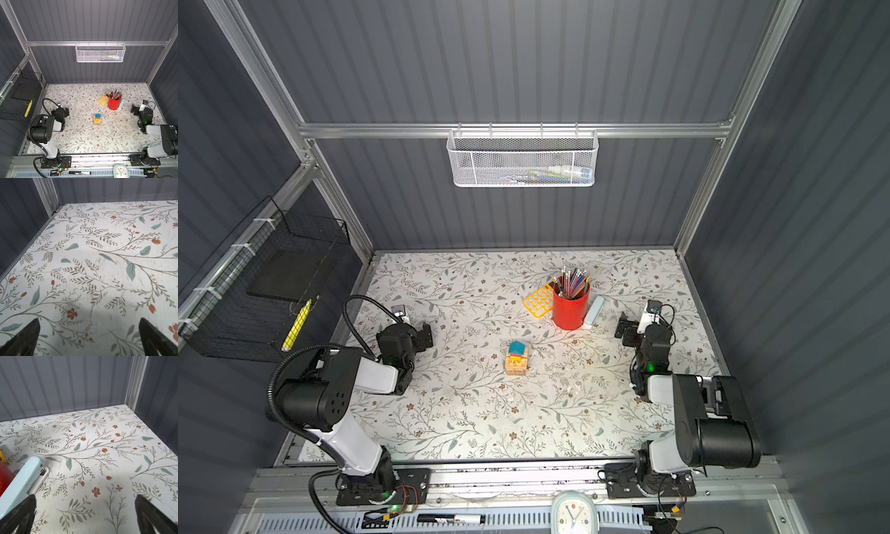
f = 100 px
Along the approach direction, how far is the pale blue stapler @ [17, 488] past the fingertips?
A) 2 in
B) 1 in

A

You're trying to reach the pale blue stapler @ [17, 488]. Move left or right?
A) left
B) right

A

